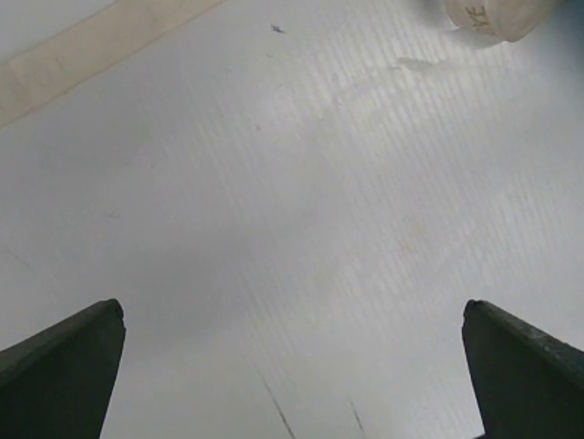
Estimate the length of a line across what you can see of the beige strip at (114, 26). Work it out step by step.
True size ≈ 2.5 cm
Edges: (105, 8), (130, 55)
Apparent size = √((130 − 105)² + (55 − 8)²) = 53 px
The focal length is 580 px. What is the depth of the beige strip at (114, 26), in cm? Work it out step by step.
Distance = focal length × true size / apparent size = 580 × 2.5 / 53 = 27.4 cm
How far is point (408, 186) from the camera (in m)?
0.317
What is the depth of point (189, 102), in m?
0.296
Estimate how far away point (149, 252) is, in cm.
31.1
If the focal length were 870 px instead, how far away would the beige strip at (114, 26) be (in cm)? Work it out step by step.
Distance = focal length × true size / apparent size = 870 × 2.5 / 53 = 41.0 cm
